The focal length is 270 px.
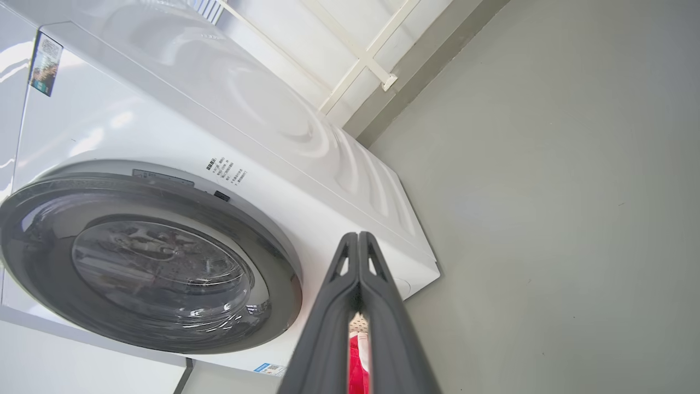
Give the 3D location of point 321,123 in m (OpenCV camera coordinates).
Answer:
(-0.074, -0.192, 0.701)

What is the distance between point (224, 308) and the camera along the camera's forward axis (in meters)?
0.570

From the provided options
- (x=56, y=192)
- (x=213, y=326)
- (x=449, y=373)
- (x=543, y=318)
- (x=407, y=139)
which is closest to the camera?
(x=56, y=192)

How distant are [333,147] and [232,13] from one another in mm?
824

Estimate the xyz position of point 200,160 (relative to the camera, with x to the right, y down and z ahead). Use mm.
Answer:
(-208, -51, 372)

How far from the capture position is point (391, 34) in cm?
110.2

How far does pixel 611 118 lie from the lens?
18.46 inches

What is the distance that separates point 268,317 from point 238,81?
46.6 centimetres

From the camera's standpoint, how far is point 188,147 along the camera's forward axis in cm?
35.9

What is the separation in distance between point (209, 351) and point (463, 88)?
103.9 cm

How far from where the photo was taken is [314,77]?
3.896 ft

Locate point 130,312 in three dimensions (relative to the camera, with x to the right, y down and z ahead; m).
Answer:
(-0.461, 0.243, 0.549)

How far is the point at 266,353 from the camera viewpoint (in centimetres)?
69.8

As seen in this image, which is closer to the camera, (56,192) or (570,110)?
(56,192)

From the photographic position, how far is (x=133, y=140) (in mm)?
348

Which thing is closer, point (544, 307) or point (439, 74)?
point (544, 307)

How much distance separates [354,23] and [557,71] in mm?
799

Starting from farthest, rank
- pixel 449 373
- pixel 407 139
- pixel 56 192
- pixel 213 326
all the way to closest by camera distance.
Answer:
pixel 407 139 → pixel 213 326 → pixel 449 373 → pixel 56 192

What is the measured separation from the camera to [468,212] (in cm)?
62.5

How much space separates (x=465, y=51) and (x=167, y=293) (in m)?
1.223

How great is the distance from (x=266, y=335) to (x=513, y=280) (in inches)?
19.73

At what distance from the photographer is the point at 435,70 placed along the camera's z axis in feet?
3.525
